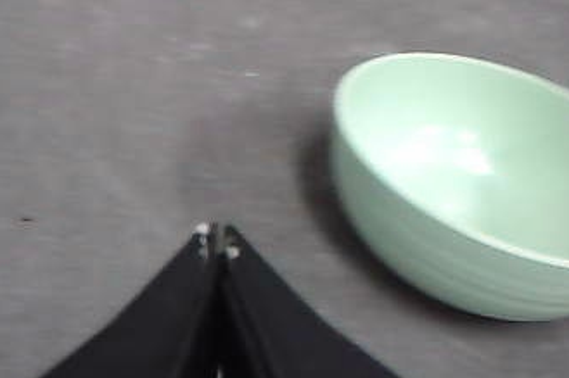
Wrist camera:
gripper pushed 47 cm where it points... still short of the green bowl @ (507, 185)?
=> no
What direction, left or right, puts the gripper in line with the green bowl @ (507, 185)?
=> right
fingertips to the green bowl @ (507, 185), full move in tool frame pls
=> right: 13.5 cm, down: 9.6 cm and forward: 21.3 cm
